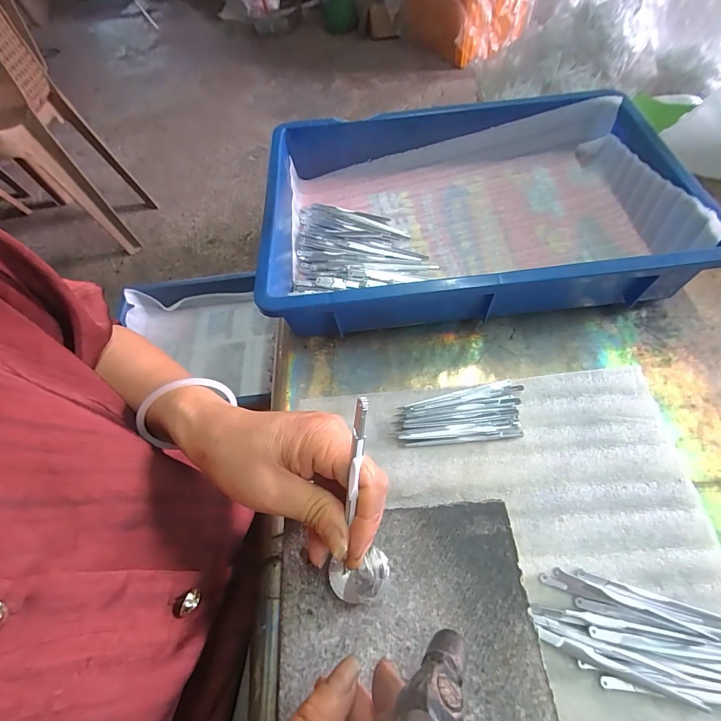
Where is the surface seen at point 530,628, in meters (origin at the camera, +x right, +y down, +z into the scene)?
(0.099, 0.155, 0.208)

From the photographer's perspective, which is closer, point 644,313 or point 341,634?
point 341,634

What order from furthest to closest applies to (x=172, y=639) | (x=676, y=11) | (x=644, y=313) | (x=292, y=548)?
(x=676, y=11) → (x=644, y=313) → (x=292, y=548) → (x=172, y=639)

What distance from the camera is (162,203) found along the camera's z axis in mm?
1501

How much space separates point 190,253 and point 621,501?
139.7 cm

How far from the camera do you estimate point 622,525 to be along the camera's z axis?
274 millimetres

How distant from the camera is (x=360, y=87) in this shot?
5.841 feet

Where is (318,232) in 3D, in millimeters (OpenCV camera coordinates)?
(-50, -155, 454)

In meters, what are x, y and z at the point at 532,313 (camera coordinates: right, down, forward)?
(0.181, -0.049, 0.379)

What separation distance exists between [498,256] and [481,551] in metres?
0.31

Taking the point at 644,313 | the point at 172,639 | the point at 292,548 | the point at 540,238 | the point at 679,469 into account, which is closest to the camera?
the point at 172,639

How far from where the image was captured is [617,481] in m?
0.29

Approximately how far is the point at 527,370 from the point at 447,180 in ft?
0.96

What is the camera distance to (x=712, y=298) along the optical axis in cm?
37.0

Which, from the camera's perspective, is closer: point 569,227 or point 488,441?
point 488,441

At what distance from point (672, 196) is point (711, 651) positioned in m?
0.39

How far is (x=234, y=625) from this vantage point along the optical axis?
0.28 metres

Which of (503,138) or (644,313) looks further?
(503,138)

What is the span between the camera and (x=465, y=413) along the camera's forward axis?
1.074ft

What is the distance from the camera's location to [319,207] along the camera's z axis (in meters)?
0.48

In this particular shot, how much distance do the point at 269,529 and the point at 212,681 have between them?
10.2 centimetres

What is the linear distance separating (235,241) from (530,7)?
4.968 ft

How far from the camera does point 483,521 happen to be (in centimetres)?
23.8
